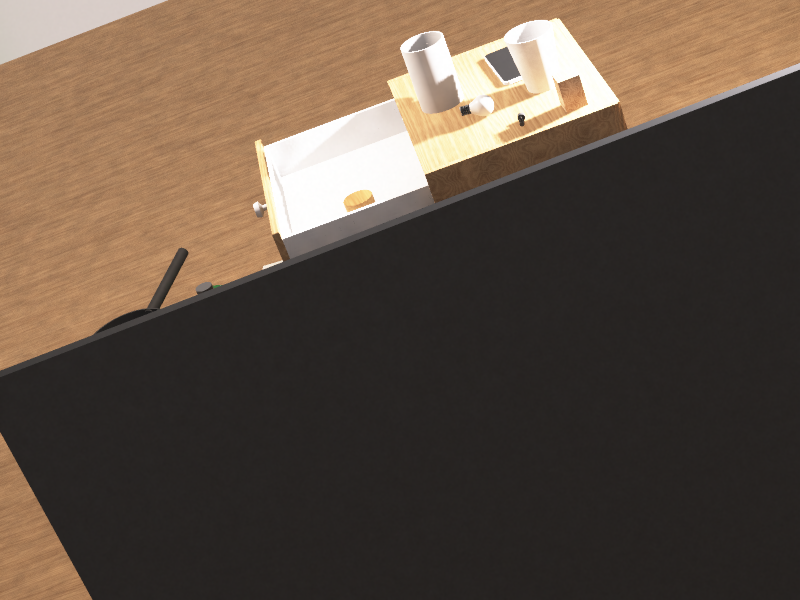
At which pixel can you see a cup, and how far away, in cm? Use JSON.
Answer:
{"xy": [534, 54], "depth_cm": 268.7}

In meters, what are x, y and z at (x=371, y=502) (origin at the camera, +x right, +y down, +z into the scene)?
(-0.045, 0.316, 2.621)

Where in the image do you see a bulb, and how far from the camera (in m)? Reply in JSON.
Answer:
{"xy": [478, 106], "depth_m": 2.705}

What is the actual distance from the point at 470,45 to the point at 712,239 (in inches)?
134.42

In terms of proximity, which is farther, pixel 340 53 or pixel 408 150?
pixel 340 53

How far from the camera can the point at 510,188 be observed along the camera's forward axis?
2416 mm

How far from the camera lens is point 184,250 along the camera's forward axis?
3307 millimetres

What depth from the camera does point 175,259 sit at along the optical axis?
10.790 feet

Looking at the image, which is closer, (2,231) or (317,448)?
(317,448)

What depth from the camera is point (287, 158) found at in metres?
3.00

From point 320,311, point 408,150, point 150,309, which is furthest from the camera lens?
point 150,309

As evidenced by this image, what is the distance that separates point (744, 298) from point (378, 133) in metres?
0.77

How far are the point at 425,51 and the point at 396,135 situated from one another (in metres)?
0.29

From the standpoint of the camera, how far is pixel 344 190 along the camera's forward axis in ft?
9.45

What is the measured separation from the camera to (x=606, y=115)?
2.61m

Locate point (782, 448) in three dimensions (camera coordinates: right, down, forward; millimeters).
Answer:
(619, 240, 2714)

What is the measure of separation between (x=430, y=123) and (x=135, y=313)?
2.558 feet

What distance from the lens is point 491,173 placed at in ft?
8.63

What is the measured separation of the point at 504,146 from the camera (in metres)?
2.61
